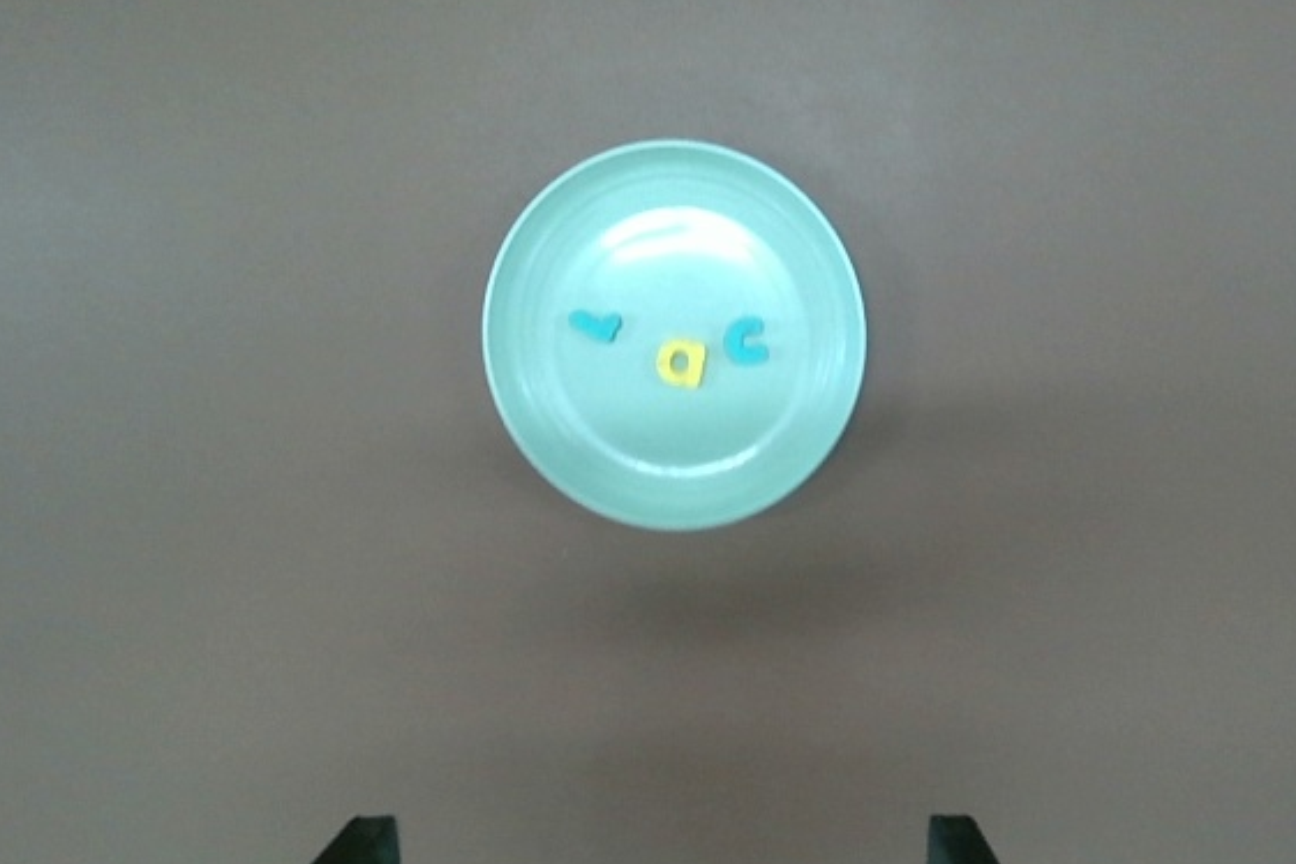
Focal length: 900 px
Tell me the distance between the camera and the green plate seen at (678,313).
[A] 101.1 centimeters [B] 22.1 centimeters [C] 47.3 centimeters
C
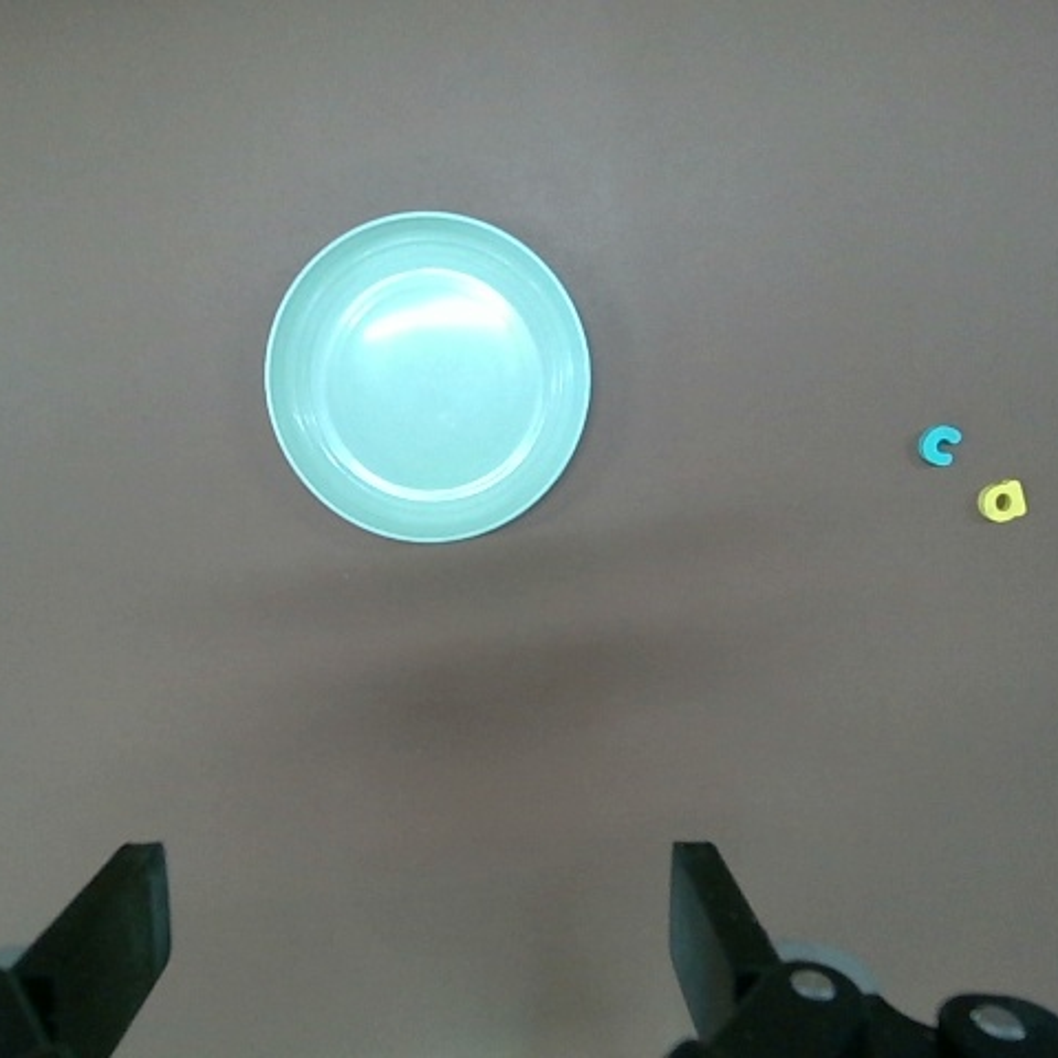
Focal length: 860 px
Tell me the distance between the camera and the green plate seen at (428,373).
[A] 53.5 centimeters [B] 26.8 centimeters [C] 106.9 centimeters
A
